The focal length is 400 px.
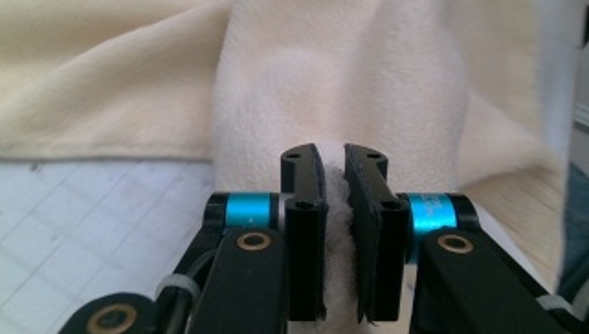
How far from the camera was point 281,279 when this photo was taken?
6.2 cm

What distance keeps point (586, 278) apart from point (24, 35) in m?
0.408

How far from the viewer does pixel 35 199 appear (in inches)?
7.54

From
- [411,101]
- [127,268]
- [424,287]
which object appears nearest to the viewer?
[424,287]

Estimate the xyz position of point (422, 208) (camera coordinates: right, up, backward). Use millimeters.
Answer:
(27, -9, -83)

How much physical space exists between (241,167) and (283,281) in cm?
9.3

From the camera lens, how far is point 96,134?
218mm

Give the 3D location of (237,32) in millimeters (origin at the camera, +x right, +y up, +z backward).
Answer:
(-27, 64, -187)

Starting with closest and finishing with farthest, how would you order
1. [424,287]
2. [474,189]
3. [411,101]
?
[424,287] → [411,101] → [474,189]

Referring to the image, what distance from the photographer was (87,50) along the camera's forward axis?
24.2 centimetres

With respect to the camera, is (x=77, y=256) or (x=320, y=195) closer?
(x=320, y=195)

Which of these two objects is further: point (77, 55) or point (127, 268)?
point (77, 55)

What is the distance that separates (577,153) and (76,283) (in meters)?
1.372

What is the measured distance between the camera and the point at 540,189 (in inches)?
7.91

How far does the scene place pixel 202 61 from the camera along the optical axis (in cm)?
24.0

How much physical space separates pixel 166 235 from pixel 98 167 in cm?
5.5

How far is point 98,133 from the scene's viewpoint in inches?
8.64

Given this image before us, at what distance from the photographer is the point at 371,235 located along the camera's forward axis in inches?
3.23

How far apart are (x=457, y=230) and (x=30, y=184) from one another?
0.202 m

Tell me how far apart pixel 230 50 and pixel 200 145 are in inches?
2.33

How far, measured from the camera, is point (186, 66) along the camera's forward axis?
0.778ft

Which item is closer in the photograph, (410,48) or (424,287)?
(424,287)

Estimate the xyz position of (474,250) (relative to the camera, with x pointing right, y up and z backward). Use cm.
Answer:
(3.1, -1.5, -7.0)
